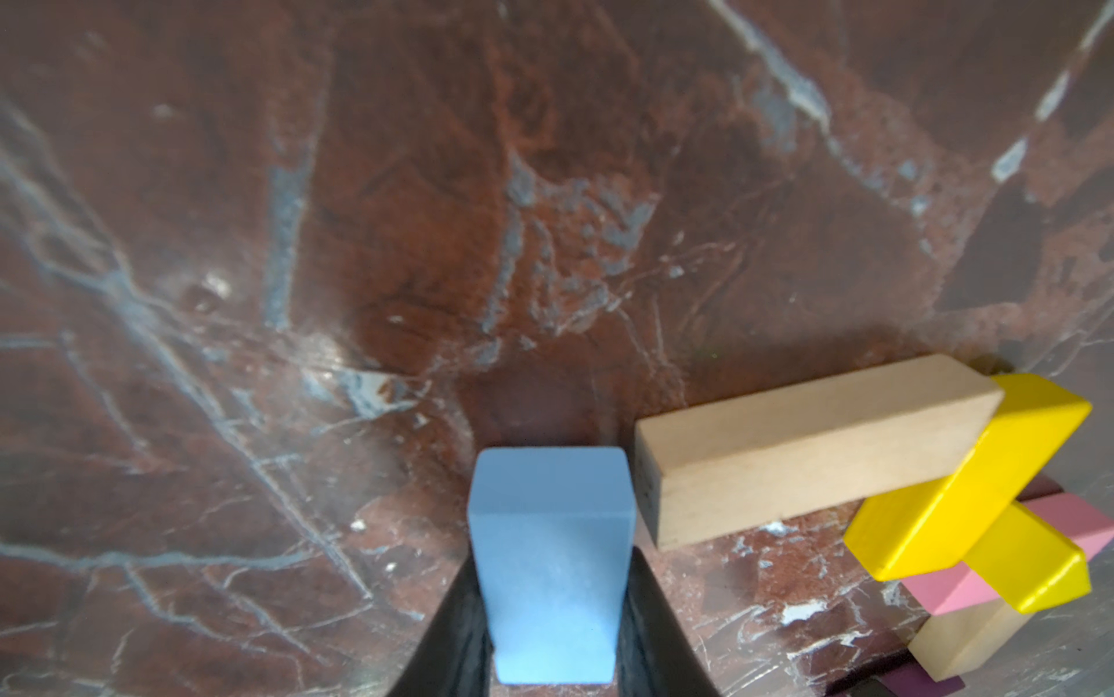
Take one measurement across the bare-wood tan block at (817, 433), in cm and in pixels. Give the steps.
True span ~ 2.7 cm
Opposite edges: (805, 382), (834, 505)
Apparent span = sqrt((834 - 805)**2 + (505 - 382)**2) = 126 px
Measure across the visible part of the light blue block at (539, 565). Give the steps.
True span ~ 2.8 cm
Opposite edges: (476, 565), (628, 565)
Apparent span = 628 - 476 = 152 px
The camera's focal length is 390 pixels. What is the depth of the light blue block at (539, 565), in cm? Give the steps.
Depth = focal length * true span / apparent span = 390 * 2.8 / 152 = 7.2 cm
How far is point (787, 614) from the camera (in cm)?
14.8
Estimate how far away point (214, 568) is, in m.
0.082
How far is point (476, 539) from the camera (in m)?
0.070
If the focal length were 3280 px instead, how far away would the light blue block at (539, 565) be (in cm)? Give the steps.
Depth = focal length * true span / apparent span = 3280 * 2.8 / 152 = 60.4 cm
